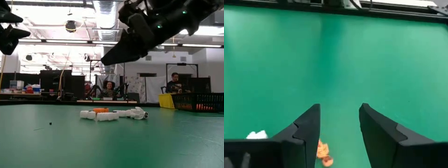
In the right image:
the move, not forward, that aims the claw at the orange trinket located at (323, 154)? Use a full sentence.
The alignment correction needed for the orange trinket located at (323, 154) in the end effector's frame is 1.4 cm left and 8.7 cm down.

how far forward must the claw go to be level with the orange trinket located at (323, 154)
Use a full sentence.
In the pointing direction, the distance still to close between the jaws and the orange trinket located at (323, 154) is 4.5 cm.

